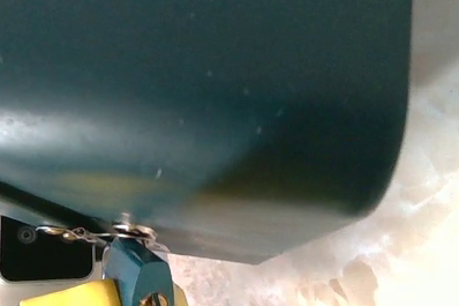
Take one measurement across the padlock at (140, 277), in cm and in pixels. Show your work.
Real size ≈ 1.5 cm
Edge pixels: (116, 284), (170, 270)
Apparent size = √((170 − 116)² + (284 − 270)²) = 56 px
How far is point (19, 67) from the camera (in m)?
0.055
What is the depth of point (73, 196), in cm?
7.7
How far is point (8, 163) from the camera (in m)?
0.063
